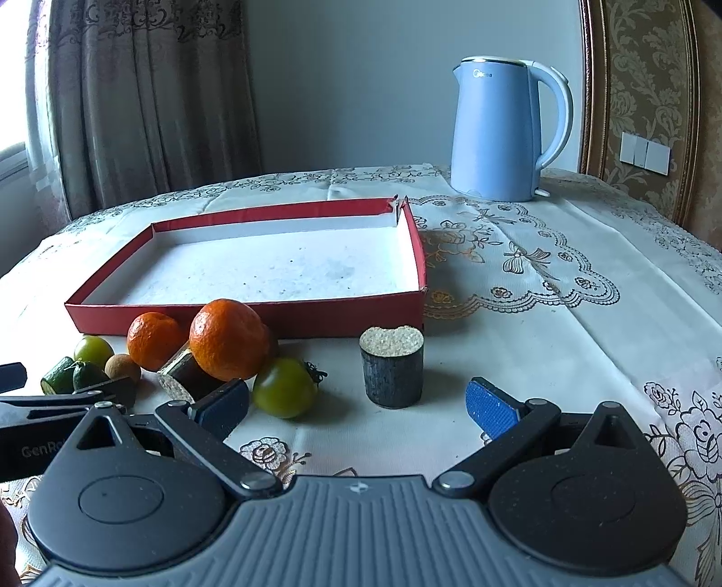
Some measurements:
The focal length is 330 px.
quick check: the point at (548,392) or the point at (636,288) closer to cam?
the point at (548,392)
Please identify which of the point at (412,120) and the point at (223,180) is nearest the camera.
the point at (412,120)
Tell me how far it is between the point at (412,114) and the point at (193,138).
764 mm
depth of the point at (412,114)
1027 mm
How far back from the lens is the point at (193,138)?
976 mm
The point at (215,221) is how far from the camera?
370 mm
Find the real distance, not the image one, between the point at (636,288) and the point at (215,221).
475 mm
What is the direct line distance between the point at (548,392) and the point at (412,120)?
1099 mm
